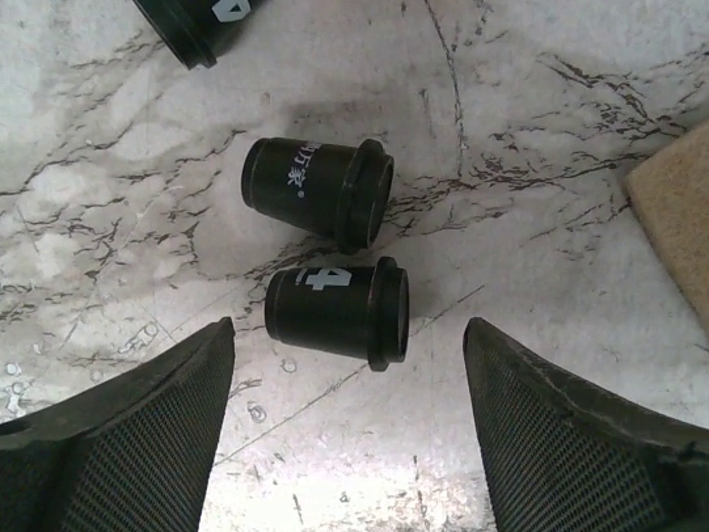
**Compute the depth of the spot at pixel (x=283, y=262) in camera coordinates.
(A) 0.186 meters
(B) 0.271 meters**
A

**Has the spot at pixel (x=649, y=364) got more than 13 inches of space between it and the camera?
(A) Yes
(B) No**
B

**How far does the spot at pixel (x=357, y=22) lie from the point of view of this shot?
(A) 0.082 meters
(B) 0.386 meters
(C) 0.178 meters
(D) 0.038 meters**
C

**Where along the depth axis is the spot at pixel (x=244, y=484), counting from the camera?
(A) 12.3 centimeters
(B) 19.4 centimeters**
B

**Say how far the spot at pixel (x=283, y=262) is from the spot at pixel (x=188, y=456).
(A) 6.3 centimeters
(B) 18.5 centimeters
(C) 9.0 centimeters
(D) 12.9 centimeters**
C

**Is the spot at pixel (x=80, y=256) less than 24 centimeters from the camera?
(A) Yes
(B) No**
A

